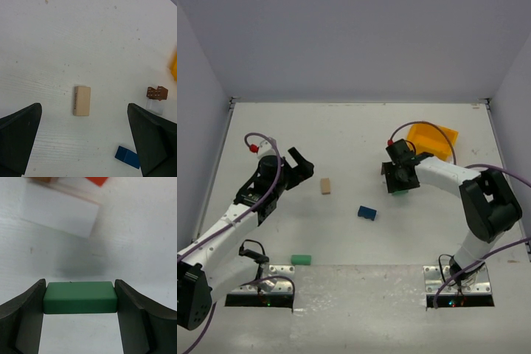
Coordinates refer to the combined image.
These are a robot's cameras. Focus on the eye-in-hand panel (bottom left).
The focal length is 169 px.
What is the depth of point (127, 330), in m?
0.108
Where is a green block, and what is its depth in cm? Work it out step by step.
Location: (80, 298)
Endpoints: (43, 298), (116, 297)
Apparent size = sqrt((116 - 43)^2 + (298 - 297)^2) = 73 px
Physical size: about 5.4 cm
Distance from the camera = focal length * physical size / apparent size = 169 * 5.4 / 73 = 12.5 cm
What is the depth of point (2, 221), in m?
0.146
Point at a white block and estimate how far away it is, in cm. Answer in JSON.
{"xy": [59, 210], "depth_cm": 14.2}
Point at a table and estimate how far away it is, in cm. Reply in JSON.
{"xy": [166, 240], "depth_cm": 15.8}
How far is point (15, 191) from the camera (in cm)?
13.5
